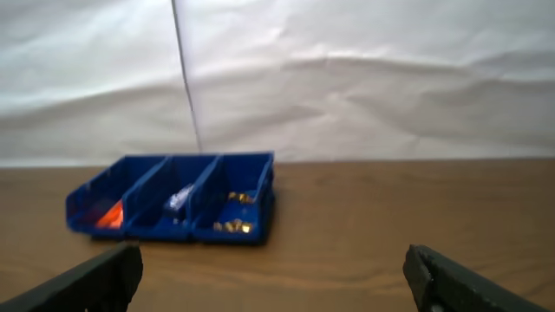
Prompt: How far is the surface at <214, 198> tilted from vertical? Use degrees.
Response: 2 degrees

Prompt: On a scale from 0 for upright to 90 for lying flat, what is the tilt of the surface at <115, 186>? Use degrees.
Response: 3 degrees

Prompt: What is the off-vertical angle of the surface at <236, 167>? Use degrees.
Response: 5 degrees

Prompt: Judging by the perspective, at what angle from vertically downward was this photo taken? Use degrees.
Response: 66 degrees

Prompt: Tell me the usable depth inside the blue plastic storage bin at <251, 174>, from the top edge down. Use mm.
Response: 78 mm

